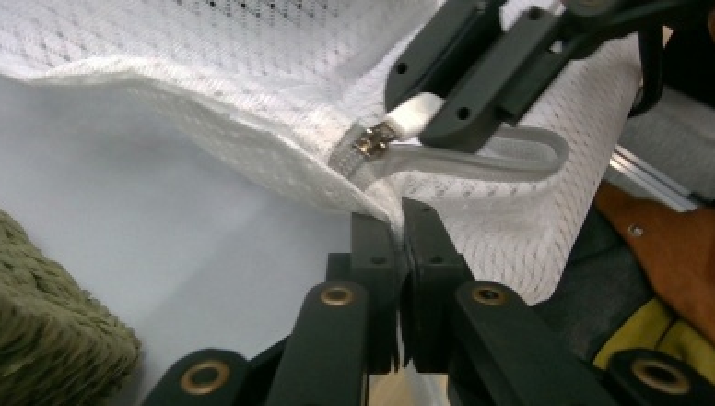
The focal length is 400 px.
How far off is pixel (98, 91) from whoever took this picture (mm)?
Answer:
161 mm
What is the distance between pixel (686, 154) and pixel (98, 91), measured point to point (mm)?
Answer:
1525 mm
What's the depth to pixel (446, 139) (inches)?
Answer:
3.8 in
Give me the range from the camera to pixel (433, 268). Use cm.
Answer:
7.4 cm
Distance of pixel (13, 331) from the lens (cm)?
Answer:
6.0 cm
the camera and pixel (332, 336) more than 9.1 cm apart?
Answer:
no
